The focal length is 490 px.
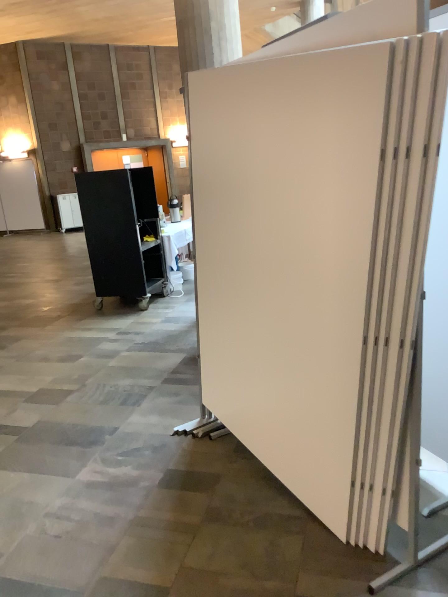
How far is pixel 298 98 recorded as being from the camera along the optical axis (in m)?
1.69

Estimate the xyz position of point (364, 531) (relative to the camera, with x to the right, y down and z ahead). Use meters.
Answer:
(0.54, 0.91, 1.92)

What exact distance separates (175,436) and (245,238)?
52.1 inches

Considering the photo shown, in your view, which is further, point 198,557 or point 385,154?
point 198,557

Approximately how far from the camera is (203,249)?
2535 mm

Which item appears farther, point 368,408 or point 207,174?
point 207,174

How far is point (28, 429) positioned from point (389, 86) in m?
2.82

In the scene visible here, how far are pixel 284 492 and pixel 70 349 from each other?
276 centimetres

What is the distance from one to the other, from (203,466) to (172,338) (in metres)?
2.04

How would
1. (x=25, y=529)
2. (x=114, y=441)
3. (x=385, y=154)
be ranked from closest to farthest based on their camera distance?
1. (x=385, y=154)
2. (x=25, y=529)
3. (x=114, y=441)

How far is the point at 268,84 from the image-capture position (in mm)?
1809

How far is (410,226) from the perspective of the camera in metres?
1.46

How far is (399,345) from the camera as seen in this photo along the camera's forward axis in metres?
1.60

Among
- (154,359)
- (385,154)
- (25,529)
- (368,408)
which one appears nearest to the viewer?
(385,154)

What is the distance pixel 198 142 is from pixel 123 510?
5.71 ft

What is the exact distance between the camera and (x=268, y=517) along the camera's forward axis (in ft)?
7.06

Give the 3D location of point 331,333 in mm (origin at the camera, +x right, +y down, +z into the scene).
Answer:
(387, 134, 1800)

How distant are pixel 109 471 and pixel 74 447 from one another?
1.21 ft

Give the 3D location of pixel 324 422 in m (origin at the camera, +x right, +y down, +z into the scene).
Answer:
(0.39, 0.49, 1.94)

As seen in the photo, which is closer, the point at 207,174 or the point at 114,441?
the point at 207,174

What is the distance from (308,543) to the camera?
1994mm

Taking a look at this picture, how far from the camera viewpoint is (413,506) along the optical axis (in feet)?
5.89

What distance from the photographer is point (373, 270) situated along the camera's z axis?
62.1 inches
